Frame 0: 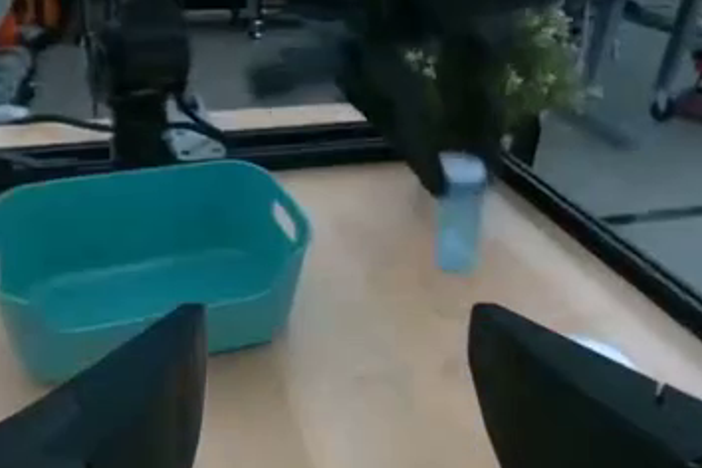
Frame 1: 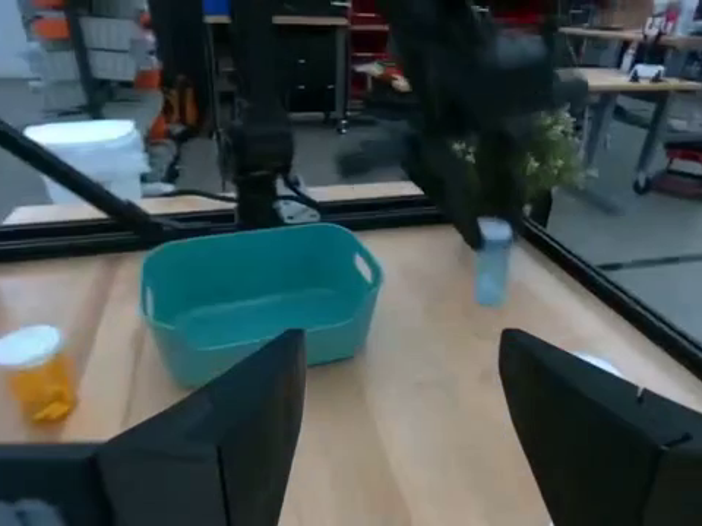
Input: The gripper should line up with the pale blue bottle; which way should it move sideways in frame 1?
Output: right
